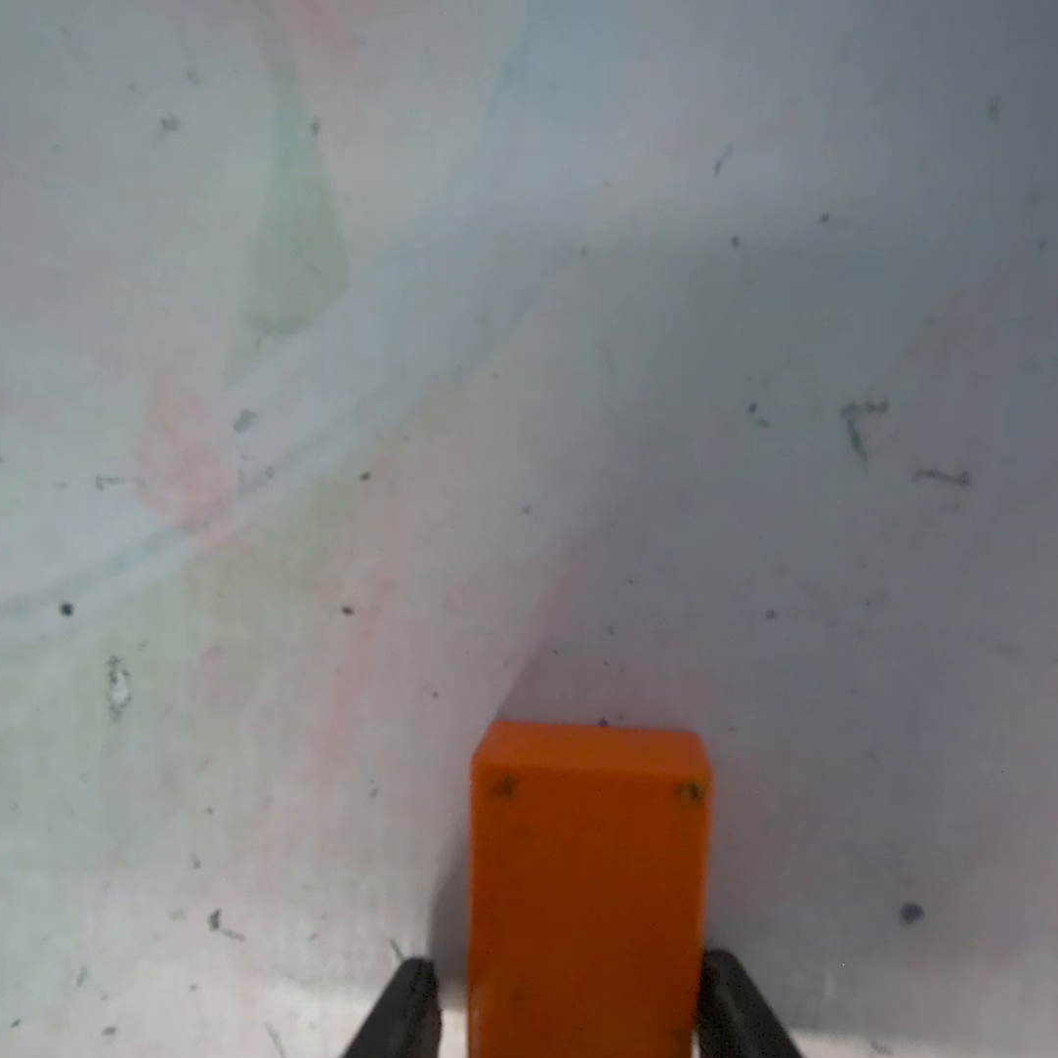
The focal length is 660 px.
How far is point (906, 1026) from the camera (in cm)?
9.5
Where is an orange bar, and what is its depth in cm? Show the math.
Location: (588, 840)
Edge pixels: (469, 947), (701, 951)
Span in the image = √((701 − 469)² + (951 − 947)²) = 232 px
Physical span ≈ 2.8 cm
Depth = focal length × physical span / span in the image = 660 × 2.8 / 232 = 8.0 cm
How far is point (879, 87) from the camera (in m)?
0.078
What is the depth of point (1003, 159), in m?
0.078
